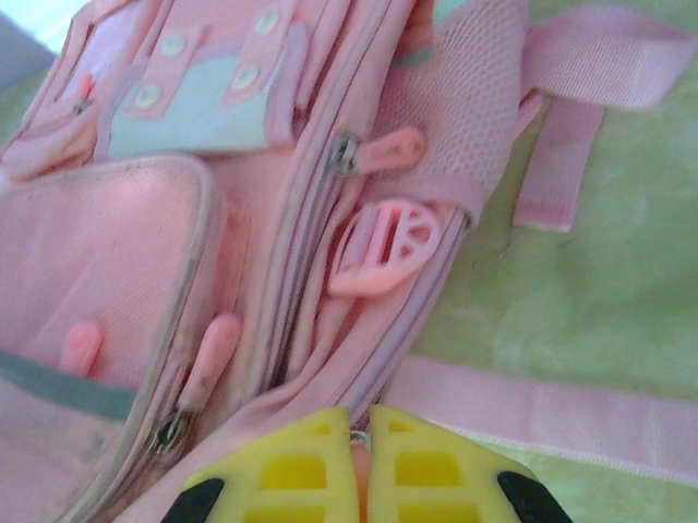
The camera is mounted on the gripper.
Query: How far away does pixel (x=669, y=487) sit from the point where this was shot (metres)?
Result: 0.146
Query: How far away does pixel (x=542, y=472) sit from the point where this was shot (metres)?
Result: 0.162
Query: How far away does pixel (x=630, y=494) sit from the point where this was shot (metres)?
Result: 0.149
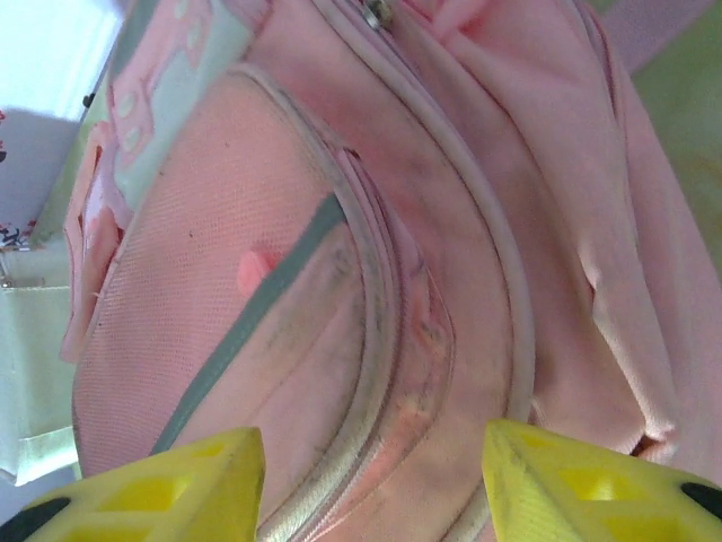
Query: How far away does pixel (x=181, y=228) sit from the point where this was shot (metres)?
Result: 0.169
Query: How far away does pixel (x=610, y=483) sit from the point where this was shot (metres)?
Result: 0.070
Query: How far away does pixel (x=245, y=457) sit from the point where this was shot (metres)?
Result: 0.082
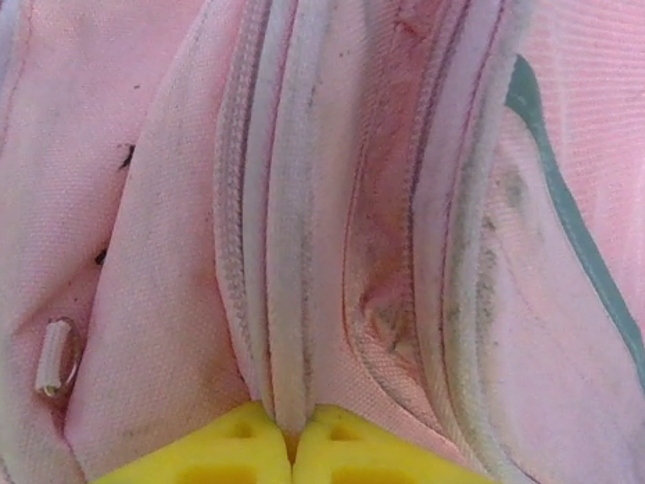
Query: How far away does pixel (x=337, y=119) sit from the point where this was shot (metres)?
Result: 0.089
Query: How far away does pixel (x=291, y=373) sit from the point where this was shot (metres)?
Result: 0.084
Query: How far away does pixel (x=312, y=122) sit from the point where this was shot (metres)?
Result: 0.083
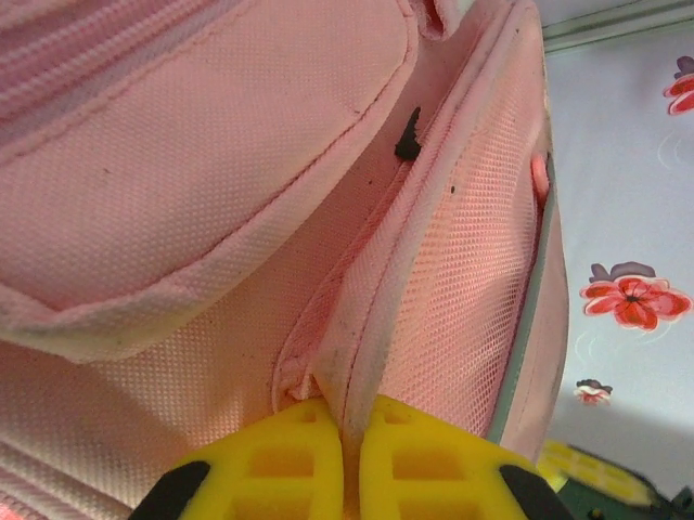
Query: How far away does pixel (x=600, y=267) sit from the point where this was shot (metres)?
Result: 0.578
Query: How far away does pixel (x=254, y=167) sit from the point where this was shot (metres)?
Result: 0.082
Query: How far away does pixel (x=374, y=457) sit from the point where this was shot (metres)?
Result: 0.065
